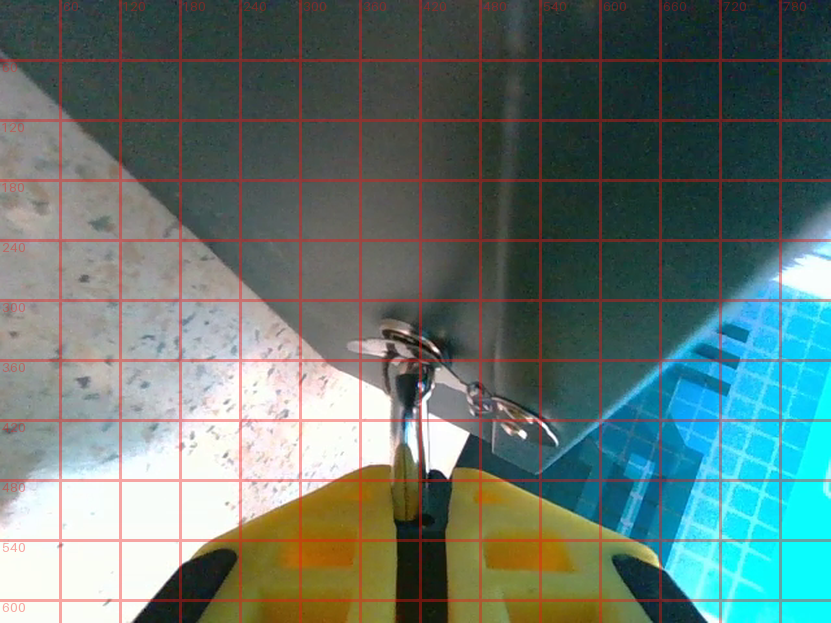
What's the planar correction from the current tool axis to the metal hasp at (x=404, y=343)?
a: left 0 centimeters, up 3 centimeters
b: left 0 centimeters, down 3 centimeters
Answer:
a: left 0 centimeters, up 3 centimeters
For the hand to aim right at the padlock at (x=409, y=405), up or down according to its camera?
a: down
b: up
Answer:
b: up
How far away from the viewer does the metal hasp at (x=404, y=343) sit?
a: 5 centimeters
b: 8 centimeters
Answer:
b: 8 centimeters
